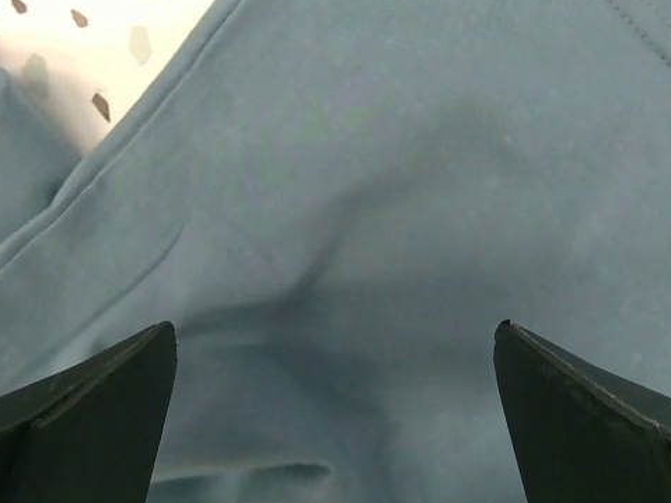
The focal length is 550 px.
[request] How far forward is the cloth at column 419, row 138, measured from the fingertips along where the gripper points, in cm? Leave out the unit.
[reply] 5.5
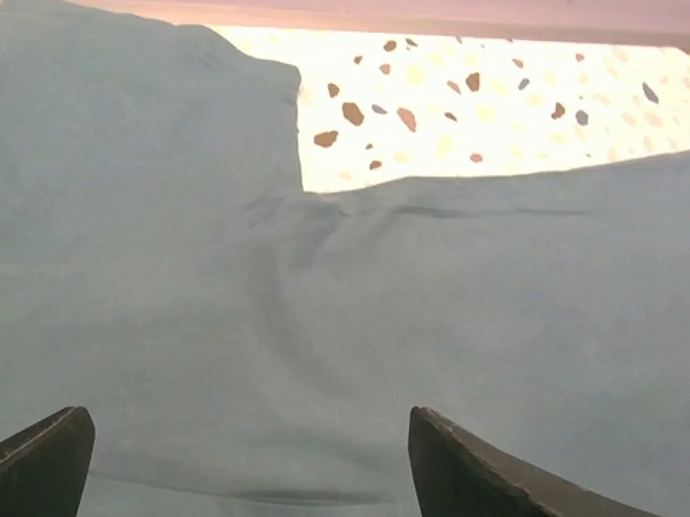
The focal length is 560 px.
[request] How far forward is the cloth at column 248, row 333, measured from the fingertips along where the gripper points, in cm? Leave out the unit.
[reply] 11.4
